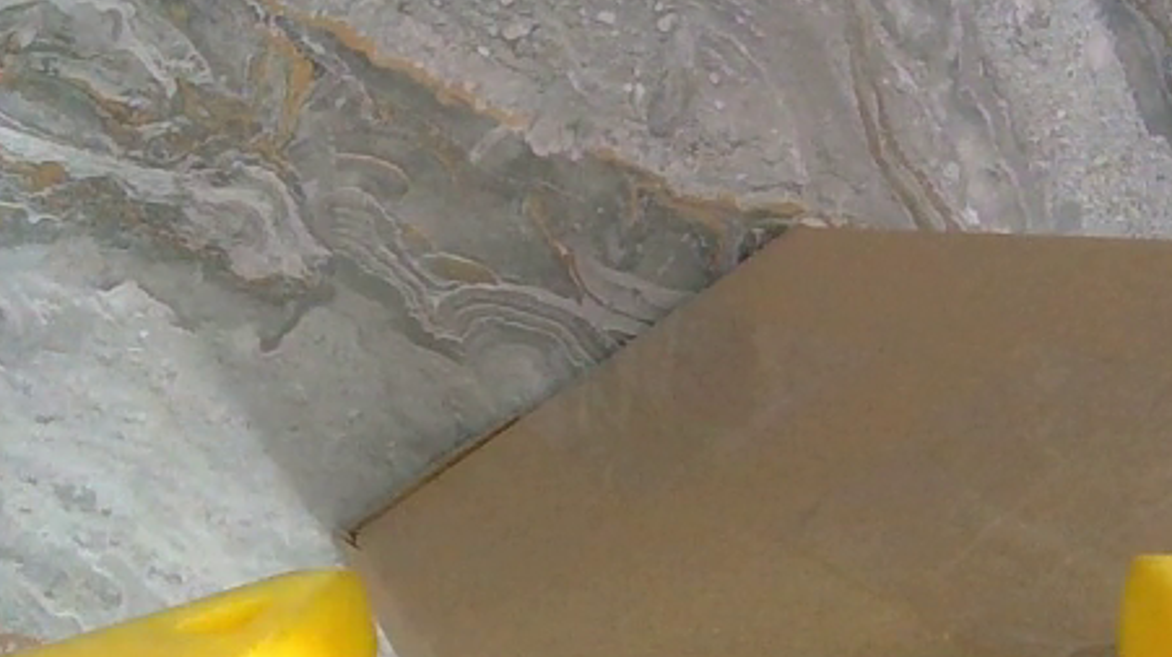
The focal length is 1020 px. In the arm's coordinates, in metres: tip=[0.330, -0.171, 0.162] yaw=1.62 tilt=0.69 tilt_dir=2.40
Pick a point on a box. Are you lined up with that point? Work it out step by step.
Box: pixel (775, 590)
Where the gripper would land if lowered straight down: (394, 409)
Offset right in the picture ≈ 0.019 m
Offset up in the picture ≈ -0.007 m
Picture right, in the arm's axes = (cos(yaw), sin(yaw)) = (cos(1.62), sin(1.62)) = (-0.049, 0.999)
Picture up, in the arm's axes = (-sin(yaw), cos(yaw)) = (-0.999, -0.049)
Move = offset right × picture right + offset up × picture up = 0.019 × (-0.049, 0.999) + (-0.007) × (-0.999, -0.049) = (0.006, 0.019) m
Goal = tip + move = (0.330, -0.171) + (0.006, 0.019) = (0.336, -0.152) m
Length of the move = √(0.006² + 0.019²) = 0.01992 m
Lined up (within 0.02 m)? 0.01992 < 0.02, so yes
